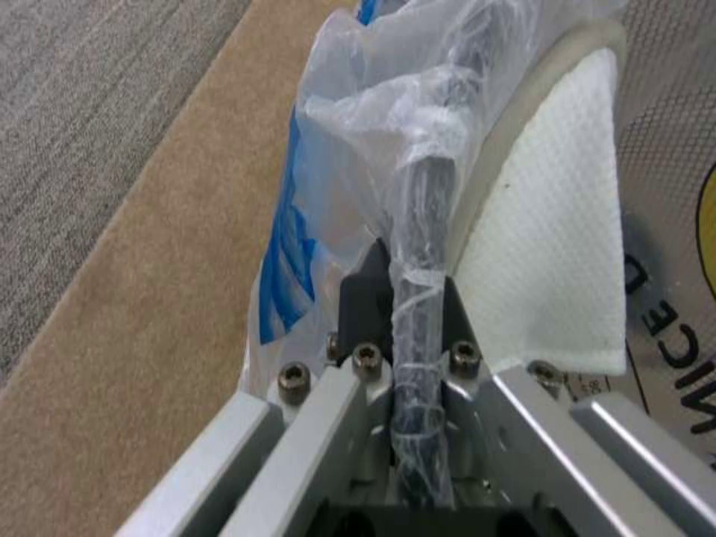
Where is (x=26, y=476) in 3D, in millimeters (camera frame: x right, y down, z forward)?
(-286, 136, 312)

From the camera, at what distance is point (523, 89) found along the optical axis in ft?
0.418

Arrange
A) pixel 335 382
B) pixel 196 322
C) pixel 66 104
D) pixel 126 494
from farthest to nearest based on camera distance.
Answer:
pixel 66 104 > pixel 196 322 > pixel 126 494 > pixel 335 382

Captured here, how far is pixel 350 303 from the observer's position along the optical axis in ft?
0.371

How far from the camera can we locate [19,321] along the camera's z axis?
1.191ft

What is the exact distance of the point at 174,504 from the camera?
61mm

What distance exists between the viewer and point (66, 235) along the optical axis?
0.405 meters

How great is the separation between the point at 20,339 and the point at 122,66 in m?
0.307

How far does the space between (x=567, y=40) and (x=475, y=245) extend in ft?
0.208

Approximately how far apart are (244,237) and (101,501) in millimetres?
233

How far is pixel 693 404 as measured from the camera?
0.669ft

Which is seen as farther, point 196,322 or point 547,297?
point 196,322

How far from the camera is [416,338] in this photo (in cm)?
9.5

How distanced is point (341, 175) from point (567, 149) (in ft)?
0.276

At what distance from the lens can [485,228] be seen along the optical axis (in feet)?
0.489

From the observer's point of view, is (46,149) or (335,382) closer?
(335,382)

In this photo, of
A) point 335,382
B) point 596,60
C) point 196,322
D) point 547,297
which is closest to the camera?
point 335,382

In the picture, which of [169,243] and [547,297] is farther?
[169,243]

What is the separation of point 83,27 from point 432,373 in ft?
2.180

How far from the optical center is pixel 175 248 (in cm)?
41.5

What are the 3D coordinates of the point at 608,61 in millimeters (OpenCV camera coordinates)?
(91, -56, 132)

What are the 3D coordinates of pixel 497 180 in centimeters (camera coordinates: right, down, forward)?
(5.4, -2.5, 14.1)

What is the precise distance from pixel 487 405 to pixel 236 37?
1.956ft
